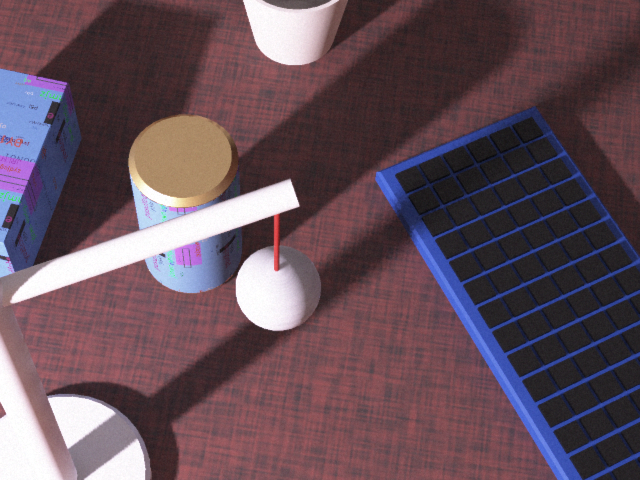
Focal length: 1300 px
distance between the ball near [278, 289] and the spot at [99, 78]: 38 cm
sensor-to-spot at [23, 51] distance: 96 cm
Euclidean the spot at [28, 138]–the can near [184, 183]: 14 cm
